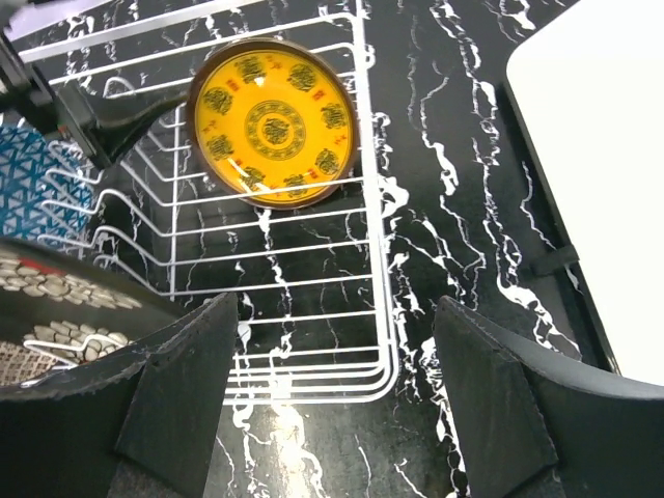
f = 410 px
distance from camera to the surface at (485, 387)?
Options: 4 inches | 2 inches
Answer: 4 inches
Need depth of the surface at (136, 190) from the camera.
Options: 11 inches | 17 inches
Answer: 17 inches
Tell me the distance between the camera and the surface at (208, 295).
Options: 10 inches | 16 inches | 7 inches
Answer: 16 inches
